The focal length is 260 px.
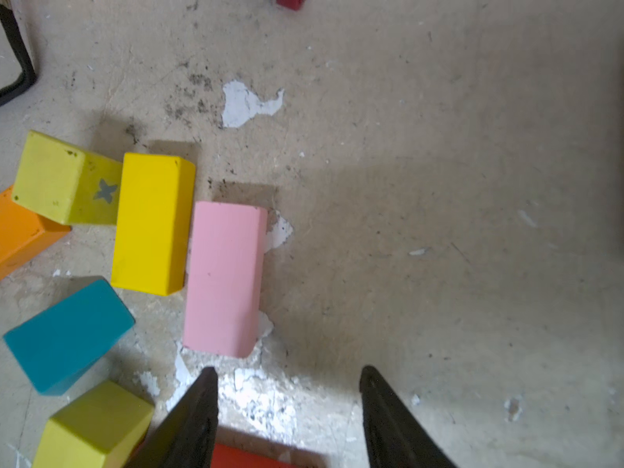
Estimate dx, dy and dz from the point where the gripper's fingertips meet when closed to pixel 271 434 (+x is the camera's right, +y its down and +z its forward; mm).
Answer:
(-9, 38, 28)

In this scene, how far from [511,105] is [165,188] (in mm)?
149

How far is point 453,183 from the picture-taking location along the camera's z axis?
0.387 ft

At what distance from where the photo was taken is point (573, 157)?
0.380 feet

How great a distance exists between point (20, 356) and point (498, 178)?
0.21 metres

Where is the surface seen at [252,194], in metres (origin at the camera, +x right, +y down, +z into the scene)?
(-0.029, -0.018, 0.123)

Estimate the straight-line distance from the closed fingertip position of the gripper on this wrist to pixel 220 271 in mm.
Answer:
48

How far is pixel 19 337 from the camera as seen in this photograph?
0.335ft

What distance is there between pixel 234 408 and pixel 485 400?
110 millimetres

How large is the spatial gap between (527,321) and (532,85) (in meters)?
0.09

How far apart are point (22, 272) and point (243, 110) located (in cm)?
14.6

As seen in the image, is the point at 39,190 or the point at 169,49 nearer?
the point at 39,190

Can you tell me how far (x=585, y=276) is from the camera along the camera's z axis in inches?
4.55

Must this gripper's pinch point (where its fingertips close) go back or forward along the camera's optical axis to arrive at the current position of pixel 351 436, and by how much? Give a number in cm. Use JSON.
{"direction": "forward", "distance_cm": 2.6}

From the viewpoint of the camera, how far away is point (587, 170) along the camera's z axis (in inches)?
4.54

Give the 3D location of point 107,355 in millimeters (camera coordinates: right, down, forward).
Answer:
(-106, 59, 127)

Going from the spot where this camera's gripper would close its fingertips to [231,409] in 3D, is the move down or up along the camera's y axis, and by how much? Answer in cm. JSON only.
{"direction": "down", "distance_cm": 2.9}

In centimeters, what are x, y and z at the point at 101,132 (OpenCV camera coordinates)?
(-11.0, -5.0, 12.7)

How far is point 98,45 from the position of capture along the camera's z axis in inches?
4.98

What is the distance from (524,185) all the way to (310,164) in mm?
88

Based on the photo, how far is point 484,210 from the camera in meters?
0.12

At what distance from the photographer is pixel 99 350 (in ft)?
0.38

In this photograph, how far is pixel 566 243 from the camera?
116 millimetres

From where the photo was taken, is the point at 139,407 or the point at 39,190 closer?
the point at 39,190
